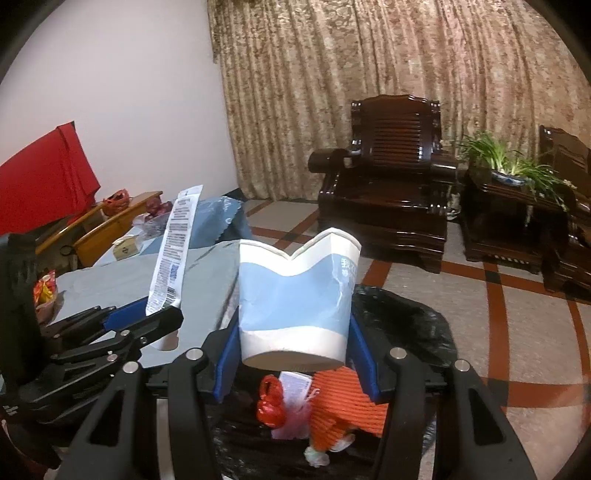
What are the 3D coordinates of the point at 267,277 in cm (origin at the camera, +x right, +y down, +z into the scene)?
(-1.5, 1.3, 11.8)

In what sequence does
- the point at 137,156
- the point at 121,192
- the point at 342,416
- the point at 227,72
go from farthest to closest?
the point at 227,72
the point at 137,156
the point at 121,192
the point at 342,416

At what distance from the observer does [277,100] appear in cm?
191.3

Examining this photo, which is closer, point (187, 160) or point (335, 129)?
point (335, 129)

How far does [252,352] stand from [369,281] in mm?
1147

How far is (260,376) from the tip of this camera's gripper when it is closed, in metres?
0.293

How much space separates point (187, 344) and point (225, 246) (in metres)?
0.335

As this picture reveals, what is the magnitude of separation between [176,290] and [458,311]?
1.122 metres

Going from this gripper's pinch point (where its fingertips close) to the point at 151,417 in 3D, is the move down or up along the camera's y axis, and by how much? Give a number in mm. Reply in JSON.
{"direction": "down", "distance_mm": 23}

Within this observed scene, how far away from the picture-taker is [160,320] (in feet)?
0.423

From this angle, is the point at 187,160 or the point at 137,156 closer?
the point at 137,156

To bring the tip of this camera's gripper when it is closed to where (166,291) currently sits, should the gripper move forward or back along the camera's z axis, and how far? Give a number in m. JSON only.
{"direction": "forward", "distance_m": 0.027}

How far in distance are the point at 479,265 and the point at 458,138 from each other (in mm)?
936

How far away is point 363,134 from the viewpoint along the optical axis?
4.971ft

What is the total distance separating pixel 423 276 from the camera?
3.616ft

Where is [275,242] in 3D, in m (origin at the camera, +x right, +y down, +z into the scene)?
(-0.148, -0.070, 1.674)

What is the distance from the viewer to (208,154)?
2256mm

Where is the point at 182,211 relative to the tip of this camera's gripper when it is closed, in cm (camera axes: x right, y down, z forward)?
(-9.0, -6.8, 3.2)

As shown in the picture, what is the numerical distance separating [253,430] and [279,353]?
0.914 feet

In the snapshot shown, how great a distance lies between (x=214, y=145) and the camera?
90.03 inches

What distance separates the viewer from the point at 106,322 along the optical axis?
0.129 meters

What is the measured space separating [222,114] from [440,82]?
2316 millimetres

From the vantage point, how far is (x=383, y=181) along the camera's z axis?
1.523 meters

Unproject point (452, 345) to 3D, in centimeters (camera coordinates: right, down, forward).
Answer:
(20.2, 12.1, 22.4)

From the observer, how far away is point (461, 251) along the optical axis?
3.973 feet

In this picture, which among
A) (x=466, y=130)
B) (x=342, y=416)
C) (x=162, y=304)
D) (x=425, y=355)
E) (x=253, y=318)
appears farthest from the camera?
(x=466, y=130)

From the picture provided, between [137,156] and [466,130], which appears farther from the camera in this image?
[137,156]
